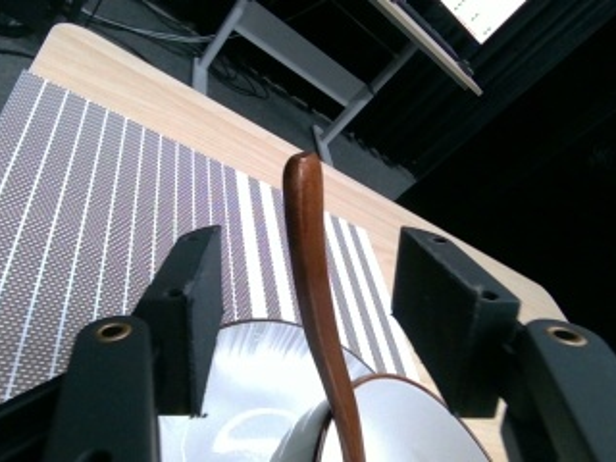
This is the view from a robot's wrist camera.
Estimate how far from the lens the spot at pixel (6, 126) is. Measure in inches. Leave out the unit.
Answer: 8.1
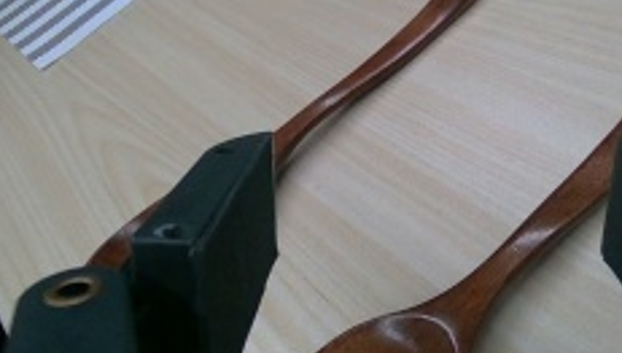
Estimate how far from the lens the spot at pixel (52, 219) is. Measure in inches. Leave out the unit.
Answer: 10.0
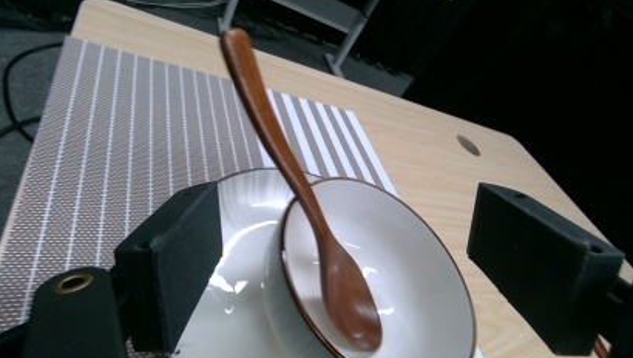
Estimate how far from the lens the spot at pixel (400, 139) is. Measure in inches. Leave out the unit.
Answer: 17.8
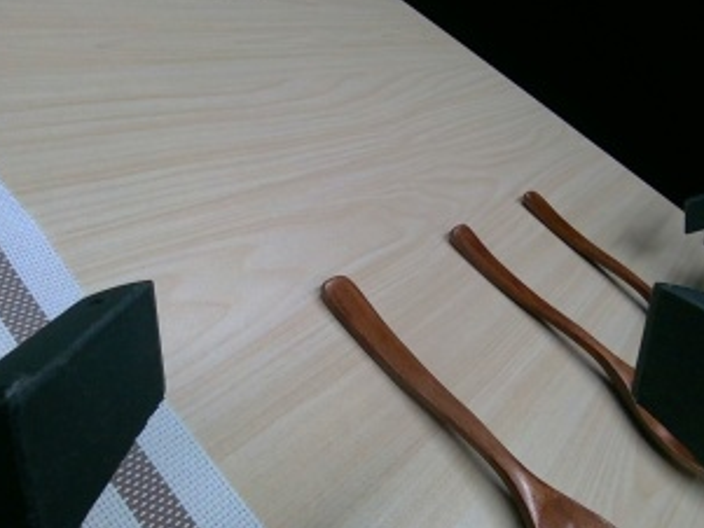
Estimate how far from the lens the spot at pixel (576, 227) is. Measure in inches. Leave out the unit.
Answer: 14.4
